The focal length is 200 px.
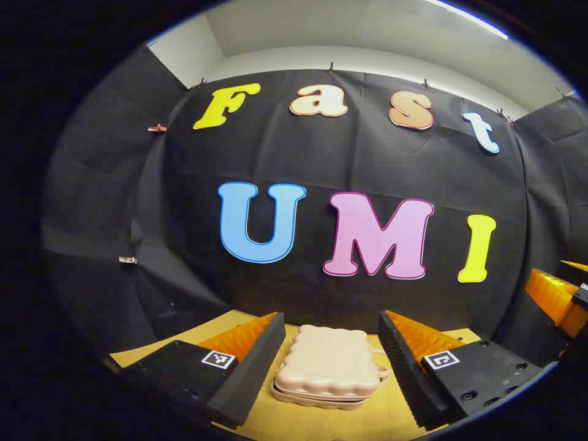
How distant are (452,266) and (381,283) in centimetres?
28.2

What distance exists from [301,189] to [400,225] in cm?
35.0

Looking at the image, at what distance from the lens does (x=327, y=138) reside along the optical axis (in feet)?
2.10

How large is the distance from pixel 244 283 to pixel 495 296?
1.09 metres

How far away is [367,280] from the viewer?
0.60 m

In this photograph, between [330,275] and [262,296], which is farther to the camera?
[262,296]

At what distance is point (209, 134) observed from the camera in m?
0.72

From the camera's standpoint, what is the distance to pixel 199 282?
0.81 m

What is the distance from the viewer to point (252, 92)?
699 mm

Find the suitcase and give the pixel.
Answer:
(328, 367)

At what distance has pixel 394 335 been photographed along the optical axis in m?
0.09

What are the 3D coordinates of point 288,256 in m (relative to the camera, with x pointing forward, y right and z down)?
(0.659, -0.020, 0.138)

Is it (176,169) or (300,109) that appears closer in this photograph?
(300,109)

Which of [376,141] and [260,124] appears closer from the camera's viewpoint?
[376,141]

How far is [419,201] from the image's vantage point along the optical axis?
55.9cm

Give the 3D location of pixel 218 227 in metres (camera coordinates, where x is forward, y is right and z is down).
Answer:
(0.715, -0.289, 0.028)

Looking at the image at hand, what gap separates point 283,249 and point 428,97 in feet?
3.20

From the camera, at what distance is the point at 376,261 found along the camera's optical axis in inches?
23.07
